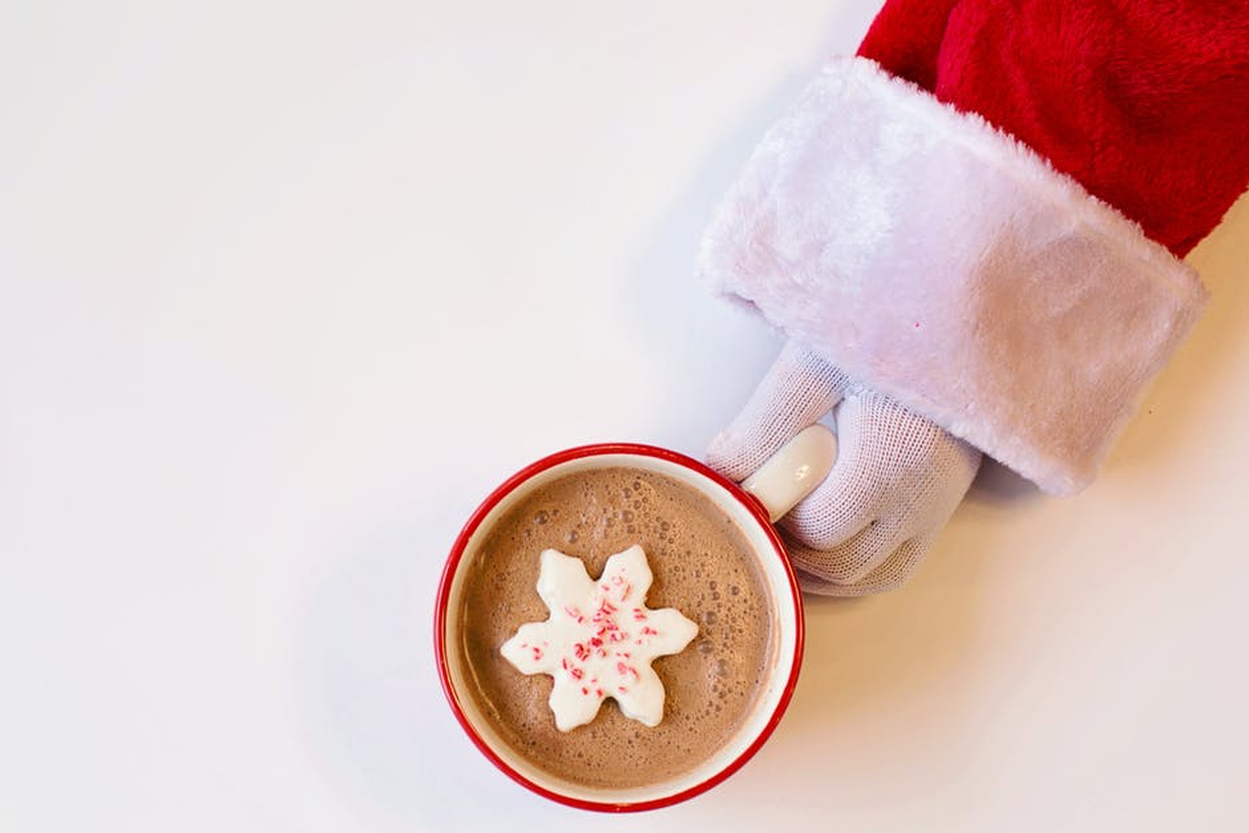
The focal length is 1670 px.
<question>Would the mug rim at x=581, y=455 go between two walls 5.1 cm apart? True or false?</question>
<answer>False</answer>
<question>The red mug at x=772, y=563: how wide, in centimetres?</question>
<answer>Approx. 10.1 cm</answer>
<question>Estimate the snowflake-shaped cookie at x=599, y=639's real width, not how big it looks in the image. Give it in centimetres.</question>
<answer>Approx. 5.1 cm</answer>
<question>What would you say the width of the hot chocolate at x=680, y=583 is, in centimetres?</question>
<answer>Approx. 8.9 cm</answer>
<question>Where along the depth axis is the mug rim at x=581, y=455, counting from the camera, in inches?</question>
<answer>Approx. 18.4 in</answer>
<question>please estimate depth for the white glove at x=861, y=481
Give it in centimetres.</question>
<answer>Approx. 48.1 cm</answer>
